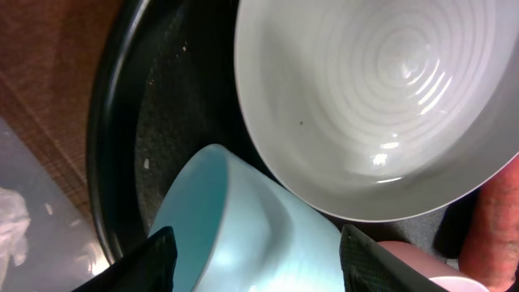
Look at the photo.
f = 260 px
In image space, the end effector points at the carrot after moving down.
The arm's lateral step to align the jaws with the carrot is 16.2cm right.
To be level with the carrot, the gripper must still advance 6.1cm.
